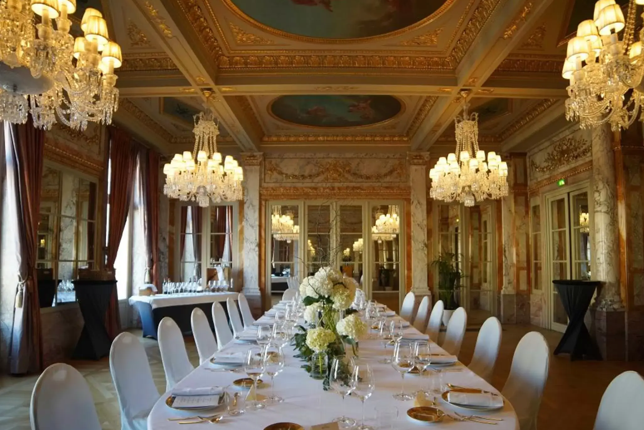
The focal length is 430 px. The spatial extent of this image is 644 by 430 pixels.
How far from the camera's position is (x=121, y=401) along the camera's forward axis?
220 cm

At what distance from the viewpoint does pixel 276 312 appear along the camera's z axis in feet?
15.8

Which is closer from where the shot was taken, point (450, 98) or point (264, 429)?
point (264, 429)

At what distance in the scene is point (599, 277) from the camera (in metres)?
5.93

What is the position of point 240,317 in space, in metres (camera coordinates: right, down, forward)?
(-1.00, 1.29, 5.27)

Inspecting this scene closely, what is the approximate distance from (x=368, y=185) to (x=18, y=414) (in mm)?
6714

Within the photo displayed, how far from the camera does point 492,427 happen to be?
1.46 m

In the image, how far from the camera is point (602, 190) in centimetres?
593

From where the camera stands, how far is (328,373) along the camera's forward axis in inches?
72.7

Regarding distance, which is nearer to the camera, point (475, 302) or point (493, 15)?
point (493, 15)

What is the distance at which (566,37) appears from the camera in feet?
15.9

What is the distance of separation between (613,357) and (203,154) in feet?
20.2

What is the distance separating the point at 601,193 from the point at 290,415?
19.8ft

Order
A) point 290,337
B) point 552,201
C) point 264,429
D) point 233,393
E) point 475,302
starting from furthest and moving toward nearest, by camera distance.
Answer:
point 475,302 → point 552,201 → point 290,337 → point 233,393 → point 264,429

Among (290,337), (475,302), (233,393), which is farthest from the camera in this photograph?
(475,302)

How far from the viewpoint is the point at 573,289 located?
582cm

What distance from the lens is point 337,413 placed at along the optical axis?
1635 millimetres

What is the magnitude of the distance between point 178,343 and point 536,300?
303 inches

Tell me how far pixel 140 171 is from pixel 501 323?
757 cm

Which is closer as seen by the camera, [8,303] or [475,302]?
[8,303]

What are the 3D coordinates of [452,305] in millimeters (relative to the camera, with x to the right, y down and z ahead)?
(2511, 1756, 8057)

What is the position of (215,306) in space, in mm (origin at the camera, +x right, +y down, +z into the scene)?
(-1040, 908, 4201)

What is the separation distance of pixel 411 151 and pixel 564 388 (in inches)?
214
